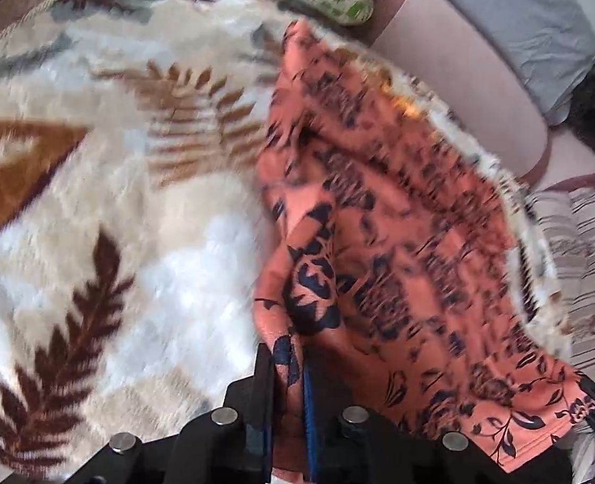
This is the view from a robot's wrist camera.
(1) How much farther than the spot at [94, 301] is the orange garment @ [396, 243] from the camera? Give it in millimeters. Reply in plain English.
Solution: Approximately 129 mm.
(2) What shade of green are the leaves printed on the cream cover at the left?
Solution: They're brown, not green.
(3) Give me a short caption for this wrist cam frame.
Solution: Gripper holding floral fabric over a blanket
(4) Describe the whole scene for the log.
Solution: A black gripper at the bottom of the frame has a fold of coral-orange fabric with dark floral print between its jaws. The rest of the fabric is spread over a fluffy cream cover with brown leaf patterns. Pinkish upholstery, a grey cushion and some striped fabric are visible toward the right.
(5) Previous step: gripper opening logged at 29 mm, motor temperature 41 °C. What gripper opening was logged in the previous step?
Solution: 29 mm
